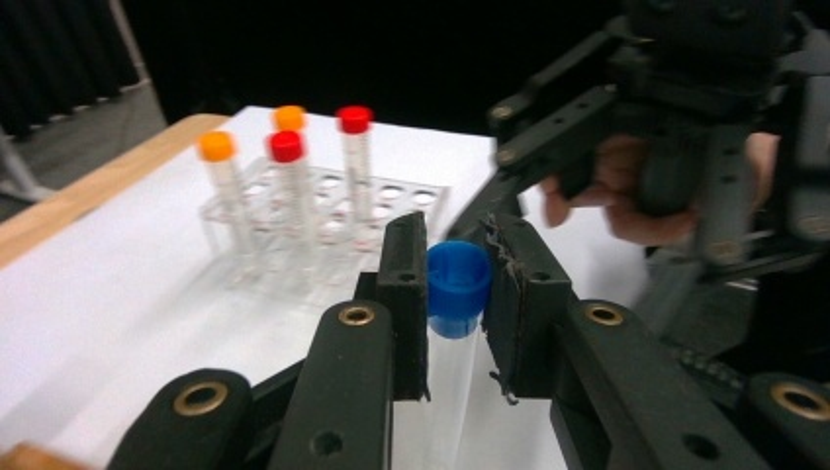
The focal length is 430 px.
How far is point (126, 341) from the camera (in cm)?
28.7
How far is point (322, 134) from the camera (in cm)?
53.0
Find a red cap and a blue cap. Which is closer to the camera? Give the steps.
Red cap: pixel (353, 114), depth ≈ 27.4 cm
Blue cap: pixel (459, 277), depth ≈ 9.4 cm
Depths: 9.4 < 27.4
Closer to the camera: blue cap
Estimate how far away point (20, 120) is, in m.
1.783
